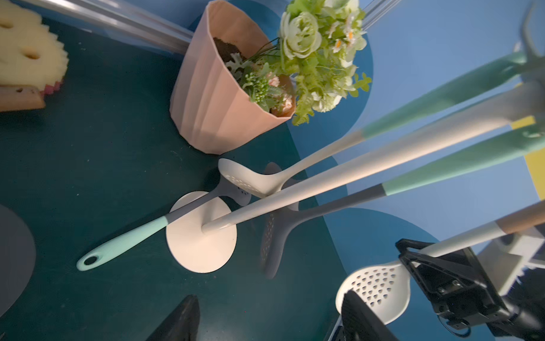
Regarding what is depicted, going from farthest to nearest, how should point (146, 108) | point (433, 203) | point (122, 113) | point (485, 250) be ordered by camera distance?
point (433, 203) > point (146, 108) > point (122, 113) > point (485, 250)

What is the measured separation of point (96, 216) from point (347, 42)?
1.327 ft

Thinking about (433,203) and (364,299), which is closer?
(364,299)

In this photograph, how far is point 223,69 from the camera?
269 mm

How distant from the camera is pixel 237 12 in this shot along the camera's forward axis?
0.350 m

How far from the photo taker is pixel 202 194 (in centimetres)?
37.6

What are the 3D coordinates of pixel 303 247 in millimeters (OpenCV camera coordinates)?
(88, 207, 555)

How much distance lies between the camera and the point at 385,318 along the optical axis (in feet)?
0.973

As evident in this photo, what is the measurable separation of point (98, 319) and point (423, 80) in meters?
0.781

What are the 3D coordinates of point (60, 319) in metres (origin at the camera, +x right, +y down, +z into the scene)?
(-0.228, 0.148, 0.201)

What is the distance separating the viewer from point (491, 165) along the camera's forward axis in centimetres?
15.4

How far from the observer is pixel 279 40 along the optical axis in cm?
28.8

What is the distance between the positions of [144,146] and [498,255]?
528mm

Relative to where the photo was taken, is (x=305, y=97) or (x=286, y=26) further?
(x=305, y=97)

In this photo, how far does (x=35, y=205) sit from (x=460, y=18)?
84.1 centimetres

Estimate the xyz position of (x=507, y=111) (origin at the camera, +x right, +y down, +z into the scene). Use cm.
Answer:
(15.0, -3.5, 13.2)

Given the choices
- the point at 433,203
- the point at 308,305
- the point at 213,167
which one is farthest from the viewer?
the point at 433,203

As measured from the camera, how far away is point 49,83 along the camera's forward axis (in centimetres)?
24.3

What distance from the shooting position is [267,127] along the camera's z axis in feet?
1.144

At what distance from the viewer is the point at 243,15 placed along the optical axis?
0.357m

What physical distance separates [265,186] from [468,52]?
0.596 m

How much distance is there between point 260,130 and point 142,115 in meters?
0.205

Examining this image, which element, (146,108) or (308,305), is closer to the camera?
(146,108)
